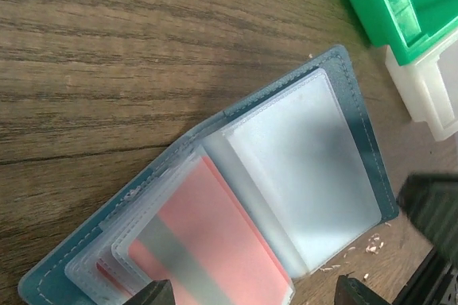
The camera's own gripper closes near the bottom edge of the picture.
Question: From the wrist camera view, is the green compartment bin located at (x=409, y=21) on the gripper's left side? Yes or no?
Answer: no

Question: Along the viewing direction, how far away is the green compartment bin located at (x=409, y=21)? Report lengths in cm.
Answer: 24.7 cm

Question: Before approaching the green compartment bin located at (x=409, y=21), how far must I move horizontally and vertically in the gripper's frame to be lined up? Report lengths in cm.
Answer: 12.5 cm right; 8.7 cm up

